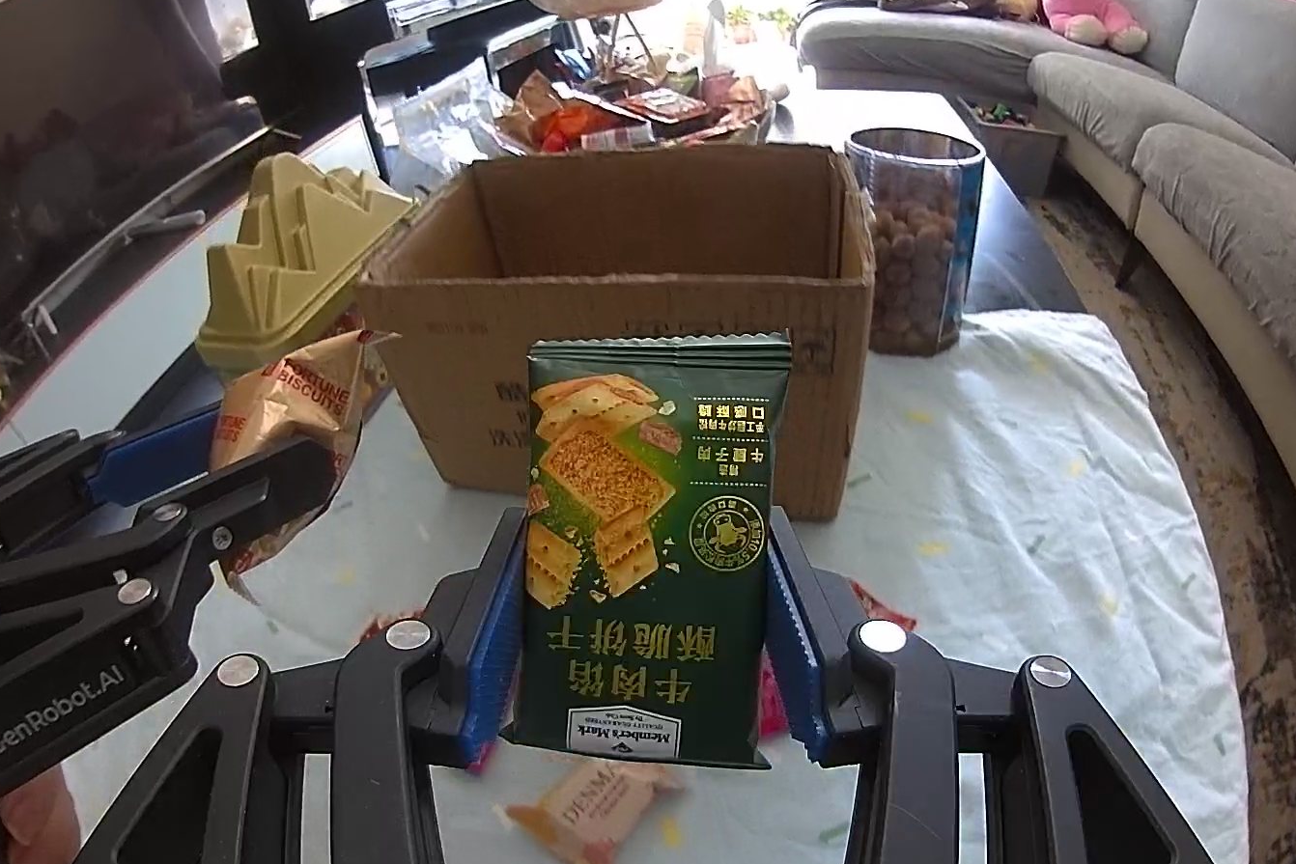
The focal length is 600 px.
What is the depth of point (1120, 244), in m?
1.148
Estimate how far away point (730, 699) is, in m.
0.093
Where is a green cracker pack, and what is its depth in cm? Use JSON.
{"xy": [653, 435], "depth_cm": 11.0}
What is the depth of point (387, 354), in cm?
27.7
